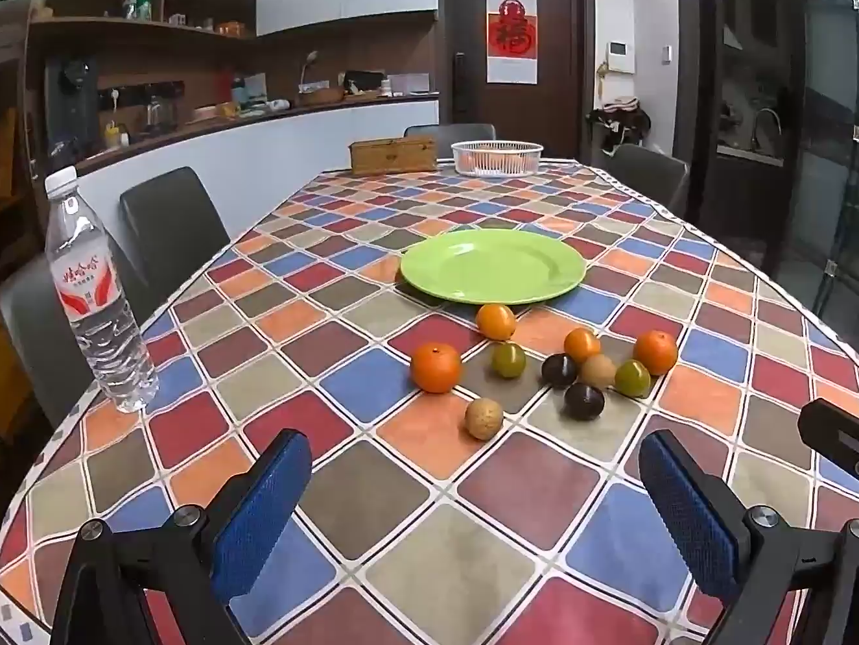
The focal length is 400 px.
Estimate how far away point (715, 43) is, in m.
1.43
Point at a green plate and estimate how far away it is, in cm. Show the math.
Pixel: (467, 266)
Edges: (400, 266), (585, 266)
Size in pixels = 585 − 400 = 185 px
Actual size ≈ 21.7 cm
Distance = focal length × actual size / size in pixels = 400 × 21.7 / 185 = 46.9 cm
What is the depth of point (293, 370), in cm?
32.5
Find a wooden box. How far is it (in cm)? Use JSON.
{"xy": [413, 152], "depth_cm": 107.5}
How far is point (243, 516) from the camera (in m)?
0.07
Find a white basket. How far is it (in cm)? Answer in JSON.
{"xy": [474, 158], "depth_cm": 100.2}
